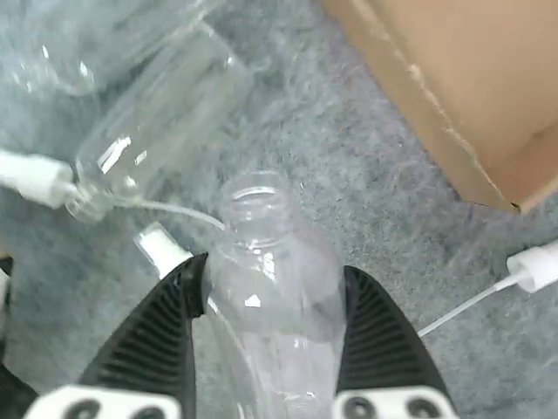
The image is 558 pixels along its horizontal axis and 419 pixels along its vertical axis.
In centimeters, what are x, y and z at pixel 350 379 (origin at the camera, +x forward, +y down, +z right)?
(8.6, 3.7, 1.4)

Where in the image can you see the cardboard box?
[452, 113]

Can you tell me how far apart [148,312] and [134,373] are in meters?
0.02

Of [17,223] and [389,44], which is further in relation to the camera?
[17,223]

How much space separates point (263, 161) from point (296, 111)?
3.5 cm

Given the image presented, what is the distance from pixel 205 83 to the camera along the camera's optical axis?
229 millimetres

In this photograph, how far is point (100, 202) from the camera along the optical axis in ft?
0.77

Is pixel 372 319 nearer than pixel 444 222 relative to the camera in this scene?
Yes

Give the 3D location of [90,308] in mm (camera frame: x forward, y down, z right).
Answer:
(241, 60, -120)

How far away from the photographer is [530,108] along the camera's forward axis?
23.7 centimetres

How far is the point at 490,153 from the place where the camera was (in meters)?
0.24

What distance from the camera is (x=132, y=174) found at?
232mm

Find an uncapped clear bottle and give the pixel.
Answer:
[259,219]

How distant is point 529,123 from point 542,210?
5.6 cm

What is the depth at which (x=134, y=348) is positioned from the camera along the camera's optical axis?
9.1 cm

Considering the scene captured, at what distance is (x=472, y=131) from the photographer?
0.784 feet

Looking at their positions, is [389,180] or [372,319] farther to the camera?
[389,180]

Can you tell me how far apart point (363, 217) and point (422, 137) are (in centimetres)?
5.9

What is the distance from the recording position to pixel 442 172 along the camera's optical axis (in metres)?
0.24
